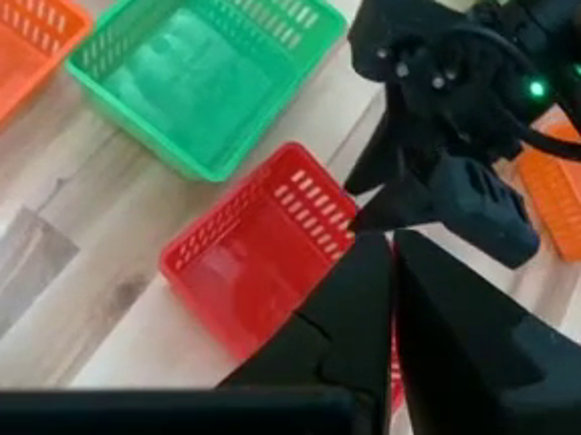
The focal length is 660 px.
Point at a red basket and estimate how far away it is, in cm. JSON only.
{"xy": [253, 254], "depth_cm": 42.1}
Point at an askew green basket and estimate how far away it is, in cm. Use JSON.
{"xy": [198, 53], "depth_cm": 45.5}
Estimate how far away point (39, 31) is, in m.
0.394
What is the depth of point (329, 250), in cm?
44.2
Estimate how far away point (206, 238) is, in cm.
39.4
